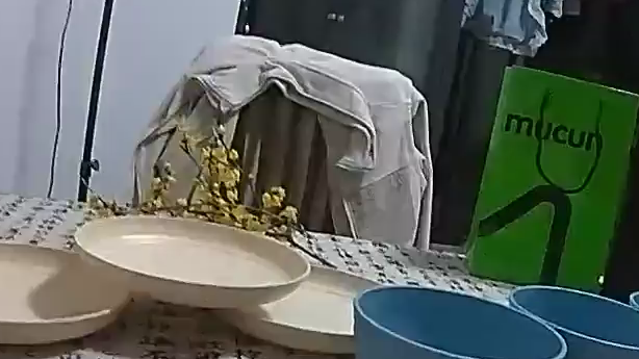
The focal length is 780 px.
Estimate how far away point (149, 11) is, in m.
2.116
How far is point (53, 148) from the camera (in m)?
2.137
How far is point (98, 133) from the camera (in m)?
2.137
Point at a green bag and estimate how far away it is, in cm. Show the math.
Location: (555, 170)
Edge pixels: (484, 167), (624, 197)
Size in pixels = √((624 - 484)² + (197 - 167)²) = 143 px
Real size ≈ 18.9 cm
Distance = focal length × real size / size in pixels = 780 × 18.9 / 143 = 103.1 cm
